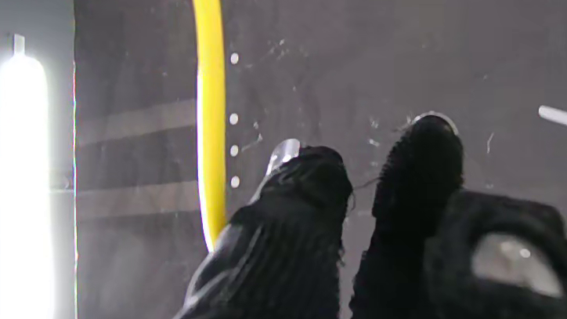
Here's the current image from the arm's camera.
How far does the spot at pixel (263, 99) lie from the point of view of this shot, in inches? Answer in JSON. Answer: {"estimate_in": 29.9}
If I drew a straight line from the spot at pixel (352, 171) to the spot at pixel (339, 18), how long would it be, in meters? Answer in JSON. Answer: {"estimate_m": 0.252}
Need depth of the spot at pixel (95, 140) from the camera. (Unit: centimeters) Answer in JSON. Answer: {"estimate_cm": 96.7}
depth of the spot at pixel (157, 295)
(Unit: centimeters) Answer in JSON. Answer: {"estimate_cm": 84.7}
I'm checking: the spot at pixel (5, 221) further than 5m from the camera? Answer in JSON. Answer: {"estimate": false}
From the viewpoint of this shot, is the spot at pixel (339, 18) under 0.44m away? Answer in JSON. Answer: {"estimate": false}
